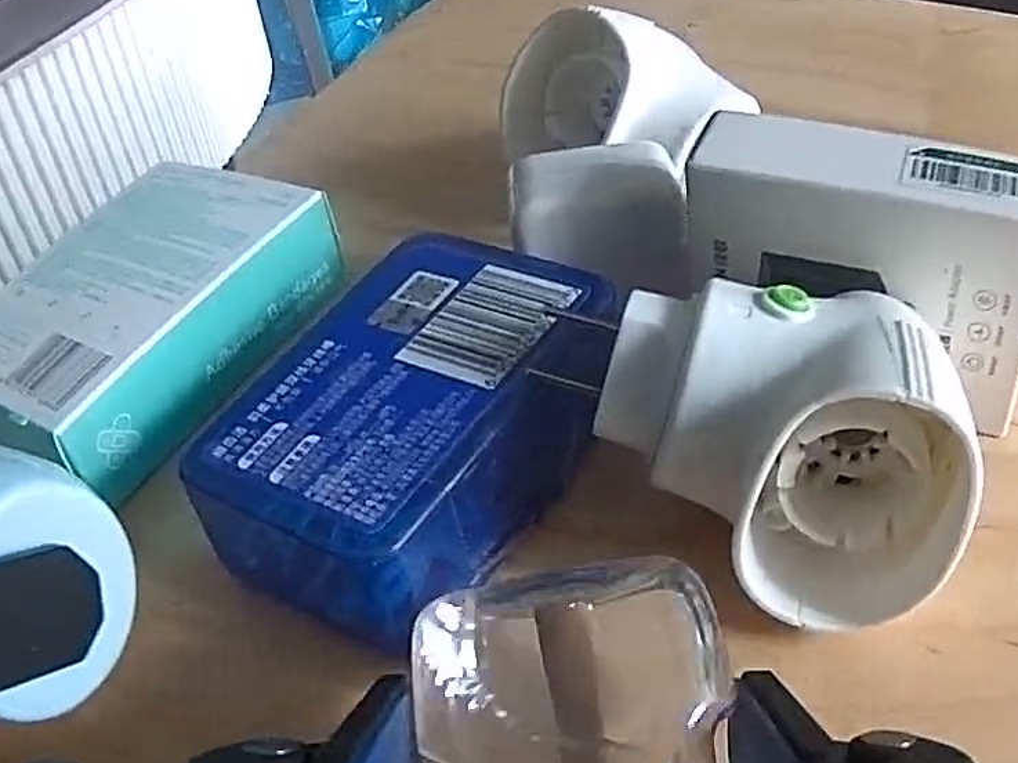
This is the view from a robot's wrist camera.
- Judging by the image, which way, down or up, should the blue case @ (x=409, y=425) go to reach the white box @ (x=880, y=217)?
A) down
B) up
- B) up
- Which way must the blue case @ (x=409, y=425) move to reach the white box @ (x=880, y=217), left or right?
A) right
B) left
- A) right
